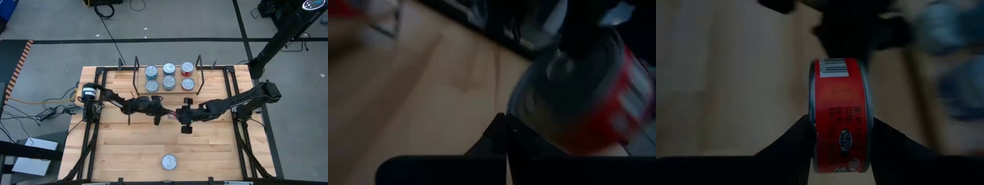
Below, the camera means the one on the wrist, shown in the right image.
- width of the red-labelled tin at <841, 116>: 31 mm
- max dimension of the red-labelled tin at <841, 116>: 64 mm
